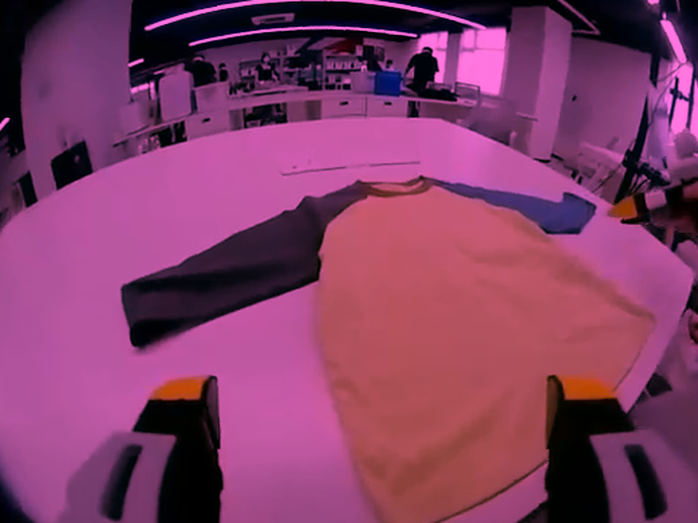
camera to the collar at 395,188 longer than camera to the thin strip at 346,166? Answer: no
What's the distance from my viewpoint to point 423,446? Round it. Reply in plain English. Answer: Around 14 cm.
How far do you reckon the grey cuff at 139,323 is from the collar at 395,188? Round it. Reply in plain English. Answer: I'd say 39 cm.
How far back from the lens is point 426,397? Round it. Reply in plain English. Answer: The depth is 17 cm.
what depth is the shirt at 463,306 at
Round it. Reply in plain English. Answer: I'd say 24 cm.
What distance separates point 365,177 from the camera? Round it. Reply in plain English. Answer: 50 cm, roughly.
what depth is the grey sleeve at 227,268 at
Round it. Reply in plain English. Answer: Looks like 28 cm.
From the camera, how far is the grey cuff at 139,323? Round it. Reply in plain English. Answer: Around 20 cm.
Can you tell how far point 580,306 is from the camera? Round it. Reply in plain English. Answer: That's 22 cm.
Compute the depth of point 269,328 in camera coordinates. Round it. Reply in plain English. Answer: Estimated at 23 cm.
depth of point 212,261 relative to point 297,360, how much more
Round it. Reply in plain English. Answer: Just about 9 cm.
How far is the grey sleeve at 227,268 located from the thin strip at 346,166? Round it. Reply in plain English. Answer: About 35 cm apart.
